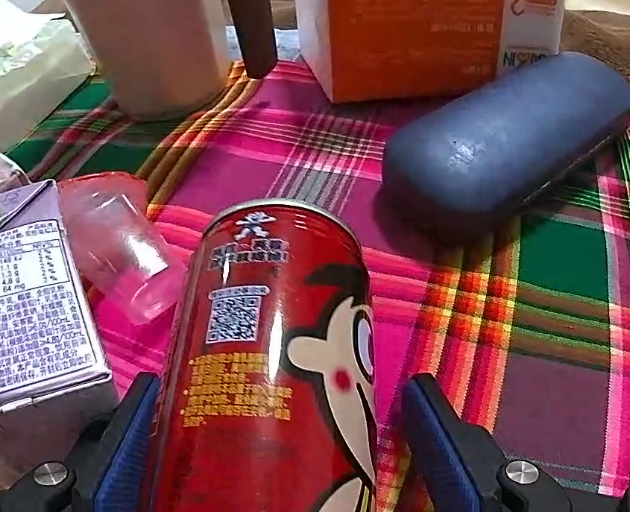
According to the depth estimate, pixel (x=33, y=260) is 10 centimetres from the camera.
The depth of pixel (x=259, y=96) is 23 centimetres.
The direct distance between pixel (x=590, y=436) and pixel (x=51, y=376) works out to 14 centimetres.
